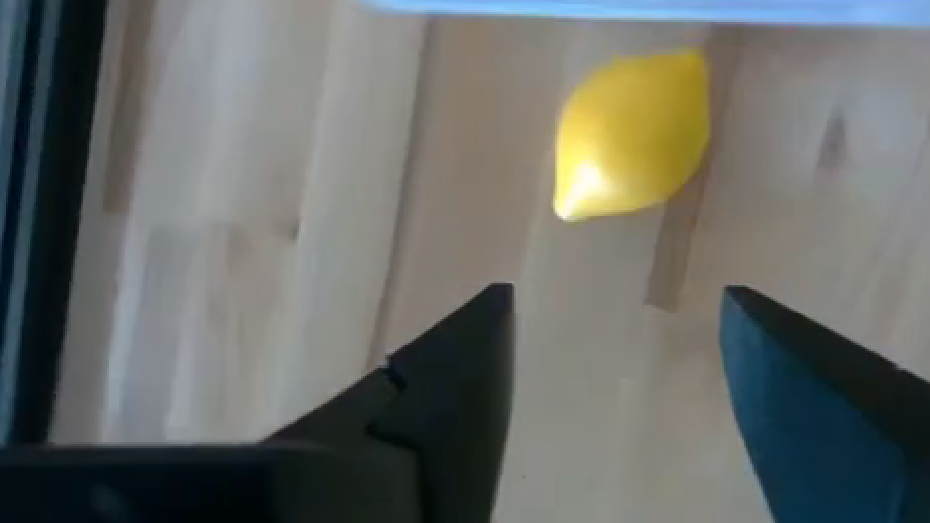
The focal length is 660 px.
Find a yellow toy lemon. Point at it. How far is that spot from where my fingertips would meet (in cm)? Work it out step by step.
Where the fingertips would meet: at (621, 313), depth ≈ 11.0 cm
Yellow toy lemon: at (632, 138), depth ≈ 19.7 cm
Forward = object depth − fingertip depth = 19.7 − 11.0 = 8.7 cm
Right of the fingertips ≈ 1.2 cm
Down from the fingertips ≈ -3.7 cm
Straight-line distance = √(forward² + right² + down²) = √(8.7² + 1.2² + (-3.7)²) = 9.5 cm
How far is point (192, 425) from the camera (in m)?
0.267
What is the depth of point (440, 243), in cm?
24.1
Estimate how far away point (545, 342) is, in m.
0.237
